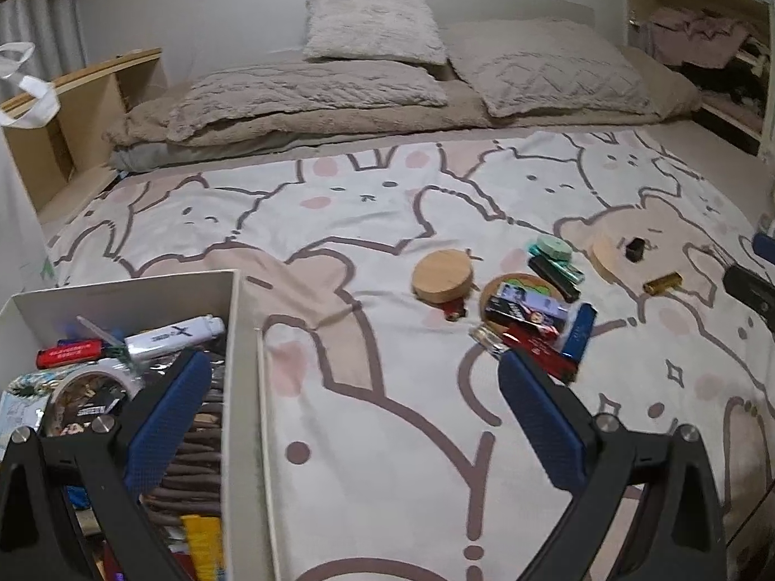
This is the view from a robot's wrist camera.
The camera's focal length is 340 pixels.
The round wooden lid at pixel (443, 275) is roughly 6.6 cm across.
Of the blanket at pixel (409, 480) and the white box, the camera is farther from the white box.
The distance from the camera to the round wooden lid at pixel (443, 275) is 34.8 cm.
